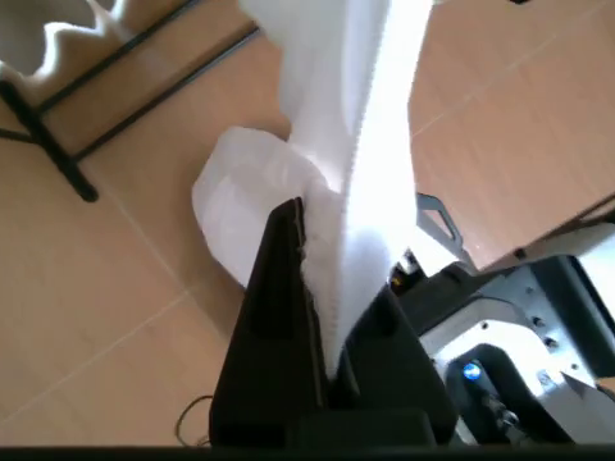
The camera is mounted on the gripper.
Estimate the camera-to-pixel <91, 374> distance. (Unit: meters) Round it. approx. 1.2 m
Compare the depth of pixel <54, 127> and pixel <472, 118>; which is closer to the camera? pixel <54, 127>
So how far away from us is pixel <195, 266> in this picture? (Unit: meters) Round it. approx. 1.3 m
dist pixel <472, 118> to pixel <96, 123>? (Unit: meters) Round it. approx. 1.1 m
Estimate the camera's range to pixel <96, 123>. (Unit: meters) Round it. approx. 1.2 m
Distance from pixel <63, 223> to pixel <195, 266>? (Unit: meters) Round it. approx. 0.4 m
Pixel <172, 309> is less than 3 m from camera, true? yes
